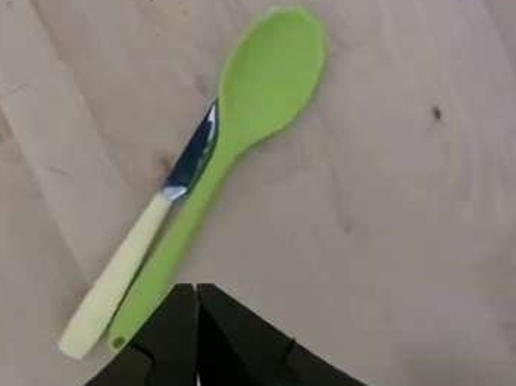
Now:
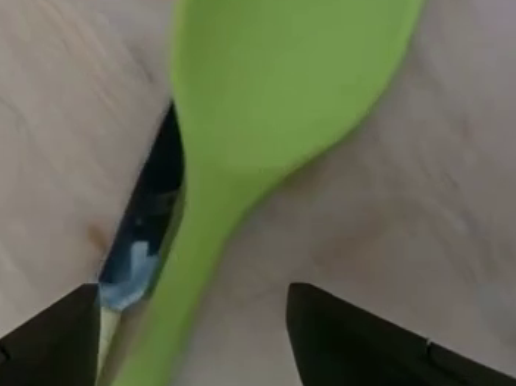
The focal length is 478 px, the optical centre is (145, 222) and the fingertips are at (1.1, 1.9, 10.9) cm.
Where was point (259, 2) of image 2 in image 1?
[259, 67]
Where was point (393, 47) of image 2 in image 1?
[306, 94]
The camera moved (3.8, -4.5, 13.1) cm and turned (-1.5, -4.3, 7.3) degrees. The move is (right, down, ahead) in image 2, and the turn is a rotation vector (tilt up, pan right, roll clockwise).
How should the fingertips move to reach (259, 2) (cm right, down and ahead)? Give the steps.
Match in image 1: (259, 67)
Lens distortion: small
Corrected for the turn = (259, 67) rotated by (1.5, 4.3, -7.3) degrees = (277, 34)
Disparity in y = 34 - 2 = 32 px
Pixels from centre = 34 - 222 = -188 px
Depth = (focal length × move down - pixels from centre × move ahead) / disparity = (478 × (-4.5) - (-188) × 13.1) / 32 = (-2151 - (-2462.8)) / 32 = 311.8 / 32 = 9.7 cm
Right of the camera = (x - centre x) × depth / focal length = (259 - 145) × 9.7 / 478 = 2.3 cm
Down from the camera = (y - centre y) × depth / focal length = (2 - 222) × 9.7 / 478 = -4.5 cm
From the fingertips = (right, down, depth) - fingertips = (2.3, -4.5, 9.7) - (1.1, 1.9, 10.9) = (1.2, -6.4, -1.2) cm
Is that point where the fingertips would close? no
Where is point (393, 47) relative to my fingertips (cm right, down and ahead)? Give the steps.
Match in image 1: (306, 94)
Lens distortion: small
Corrected for the turn = (306, 94) rotated by (1.5, 4.3, -7.3) degrees = (329, 54)
Disparity in x = 329 - 393 = -64 px
Pixels from centre = 329 - 145 = 184 px
Depth = (focal length × move right - pixels from centre × move ahead) / disparity = (478 × 3.8 - 184 × 13.1) / (-64) = (1816.4 - 2410.4) / (-64) = -594 / (-64) = 9.3 cm
Right of the camera = (x - centre x) × depth / focal length = (393 - 145) × 9.3 / 478 = 4.8 cm
Down from the camera = (y - centre y) × depth / focal length = (47 - 222) × 9.3 / 478 = -3.4 cm
From the fingertips = (right, down, depth) - fingertips = (4.8, -3.4, 9.3) - (1.1, 1.9, 10.9) = (3.7, -5.3, -1.6) cm
Is that point where the fingertips would close? no
